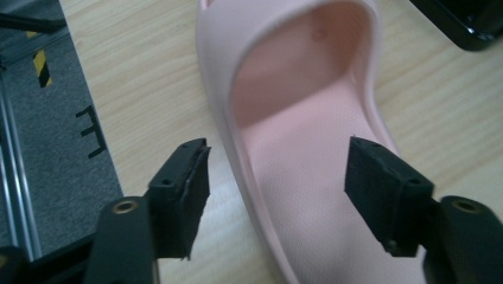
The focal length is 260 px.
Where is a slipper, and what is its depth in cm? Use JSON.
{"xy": [288, 50], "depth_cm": 17.7}
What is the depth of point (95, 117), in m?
0.90
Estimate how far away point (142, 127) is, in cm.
19.5
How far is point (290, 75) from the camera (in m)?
0.18
